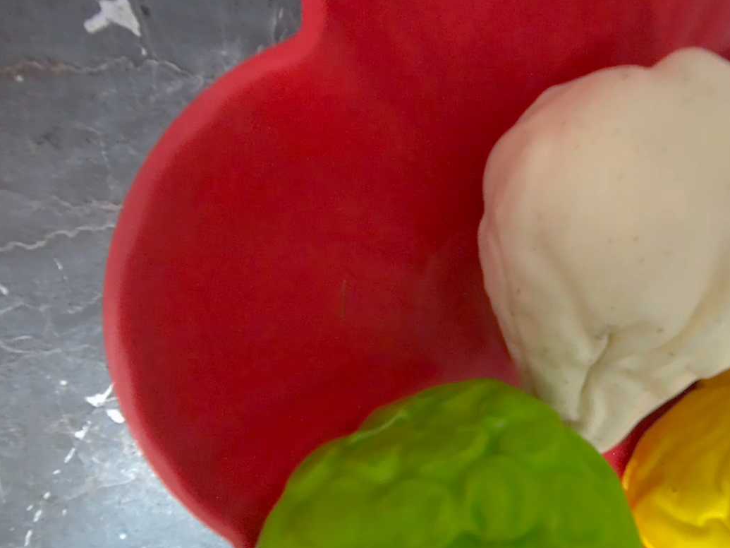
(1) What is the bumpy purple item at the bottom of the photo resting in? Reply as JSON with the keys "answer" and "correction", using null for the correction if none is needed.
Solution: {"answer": "a red dish", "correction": "The bumpy item at the bottom is green, not purple."}
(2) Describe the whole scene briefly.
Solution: A red dish with a curved edge sits on a grey, marble-patterned surface. In it are a wrinkled cream-coloured item, a bumpy green one and a shiny yellow one that is partly out of view. The left side of the dish is empty.
(3) How far into the scene is pixel column 124, row 356, counting from the camera?
Solution: around 87 mm
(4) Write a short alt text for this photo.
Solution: Cream, green and yellow items in a red dish
(5) Estimate the camera's range to the red dish seen at column 215, row 262.
Solution: around 94 mm
